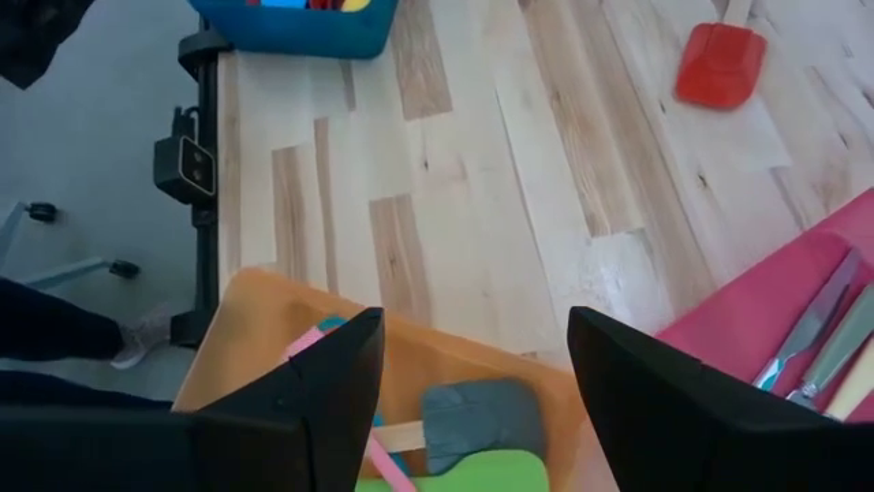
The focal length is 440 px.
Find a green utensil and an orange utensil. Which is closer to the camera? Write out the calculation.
Green utensil: at (508, 470), depth: about 28.2 cm
Orange utensil: at (724, 55), depth: about 38.7 cm
Compare the depths: 28.2 < 38.7
Closer to the camera: green utensil
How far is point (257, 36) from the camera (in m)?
0.430
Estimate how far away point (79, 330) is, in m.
1.008
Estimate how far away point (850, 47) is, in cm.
38.4
